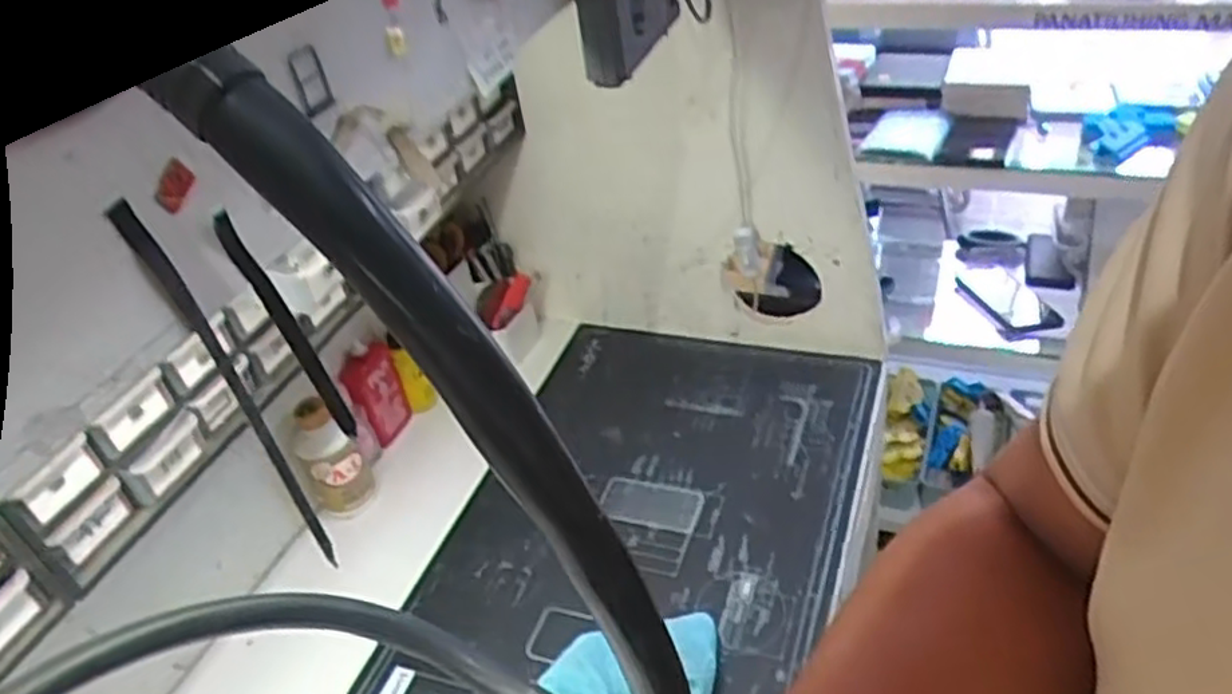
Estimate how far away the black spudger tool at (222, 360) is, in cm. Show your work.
Edges: (111, 206), (334, 554)
Physical size parallel to the image plane ~ 15.3 cm
Size in pixels = sqrt((334 - 111)**2 + (554 - 206)**2) = 413 px
Focal length ~ 870 px
Depth = focal length * physical size / size in pixels = 870 * 15.3 / 413 = 32.2 cm
